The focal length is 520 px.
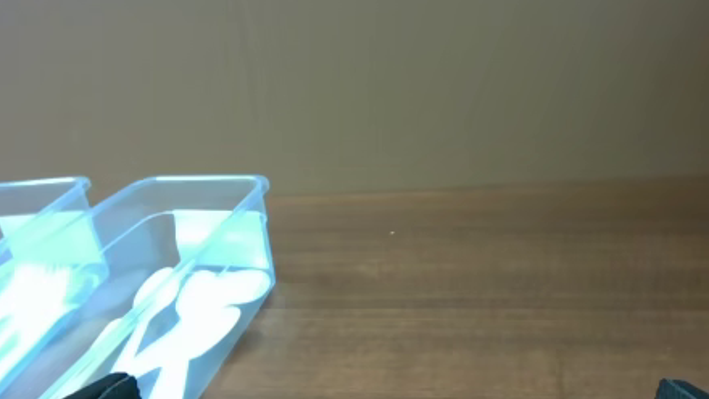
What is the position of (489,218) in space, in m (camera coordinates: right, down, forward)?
(0.142, 0.020, 0.539)

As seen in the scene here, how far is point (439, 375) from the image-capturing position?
34.7cm

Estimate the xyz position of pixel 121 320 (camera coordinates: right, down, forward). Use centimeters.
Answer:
(-18.9, 10.0, 44.0)

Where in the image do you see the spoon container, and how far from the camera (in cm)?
(258, 201), 43.6 cm

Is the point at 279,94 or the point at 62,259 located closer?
the point at 62,259

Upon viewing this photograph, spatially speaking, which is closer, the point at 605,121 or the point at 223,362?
the point at 223,362

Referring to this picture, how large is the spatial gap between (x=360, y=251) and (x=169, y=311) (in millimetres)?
183

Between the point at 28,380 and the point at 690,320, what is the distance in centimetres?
48.9

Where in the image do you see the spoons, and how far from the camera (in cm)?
[178,327], 40.7 cm

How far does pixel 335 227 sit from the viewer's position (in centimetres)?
56.5

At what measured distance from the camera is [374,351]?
378mm

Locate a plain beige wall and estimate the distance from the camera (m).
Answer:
(530, 52), 0.548 m

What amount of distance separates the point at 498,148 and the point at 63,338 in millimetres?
467

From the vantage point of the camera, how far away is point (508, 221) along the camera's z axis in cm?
53.0

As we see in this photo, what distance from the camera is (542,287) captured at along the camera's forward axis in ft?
1.37

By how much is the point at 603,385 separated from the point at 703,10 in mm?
412

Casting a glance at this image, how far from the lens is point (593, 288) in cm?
40.7

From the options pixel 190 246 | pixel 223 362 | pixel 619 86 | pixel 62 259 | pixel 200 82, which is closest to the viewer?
pixel 223 362

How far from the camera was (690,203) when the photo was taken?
0.51m

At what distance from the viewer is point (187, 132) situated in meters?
0.65
